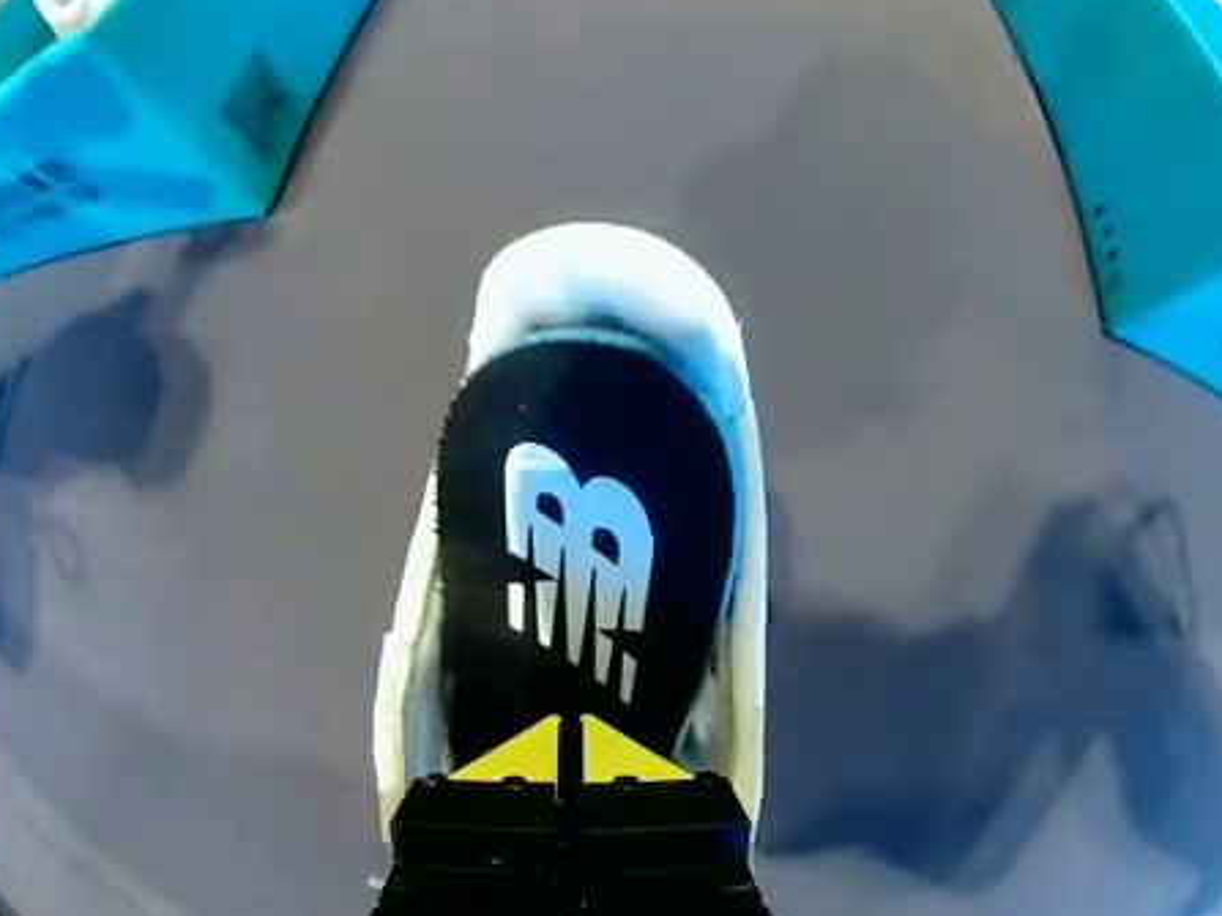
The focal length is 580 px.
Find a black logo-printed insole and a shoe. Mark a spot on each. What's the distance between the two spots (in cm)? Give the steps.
Black logo-printed insole: pixel (586, 490), depth: about 10.1 cm
Shoe: pixel (586, 548), depth: about 10.4 cm
Offset in the image plane: about 1.0 cm
Depth offset = 10.4 - 10.1 = 0.3 cm
Distance = sqrt(offset in the image plane^2 + depth offset^2) = sqrt(1.0^2 + 0.3^2) = 1.0 cm
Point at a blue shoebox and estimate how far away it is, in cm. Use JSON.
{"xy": [217, 110], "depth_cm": 15.5}
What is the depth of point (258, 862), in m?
0.201
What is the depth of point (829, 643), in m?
0.189
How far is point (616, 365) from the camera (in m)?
0.092
